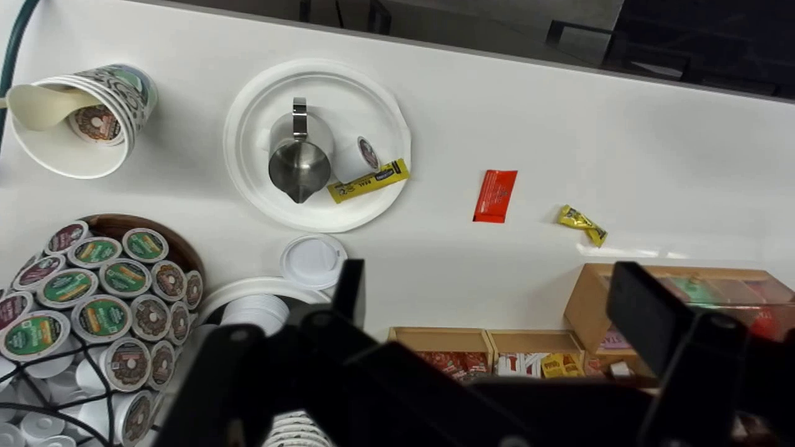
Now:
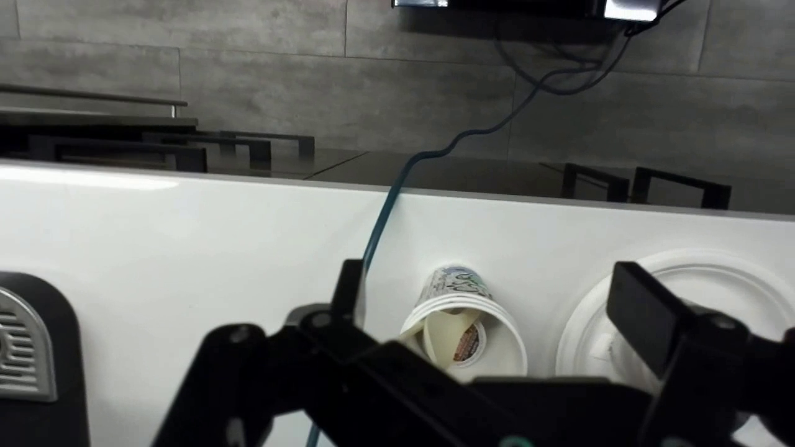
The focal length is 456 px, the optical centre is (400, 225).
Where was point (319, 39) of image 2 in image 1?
out of view
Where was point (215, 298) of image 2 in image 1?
out of view
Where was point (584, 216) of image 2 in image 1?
[231, 26]
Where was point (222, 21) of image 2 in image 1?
out of view
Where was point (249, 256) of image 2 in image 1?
out of view
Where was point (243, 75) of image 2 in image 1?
out of view
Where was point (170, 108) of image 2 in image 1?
out of view
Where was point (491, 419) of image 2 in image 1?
on the gripper
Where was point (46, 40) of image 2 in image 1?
out of view
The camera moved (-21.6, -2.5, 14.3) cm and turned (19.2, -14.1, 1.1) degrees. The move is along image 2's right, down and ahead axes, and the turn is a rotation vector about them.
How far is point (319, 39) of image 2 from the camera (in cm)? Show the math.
In image 1: out of view, so can't triangulate
Estimated depth ≈ 118.4 cm
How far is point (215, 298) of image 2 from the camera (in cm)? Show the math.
In image 1: out of view, so can't triangulate
Estimated depth ≈ 45.6 cm
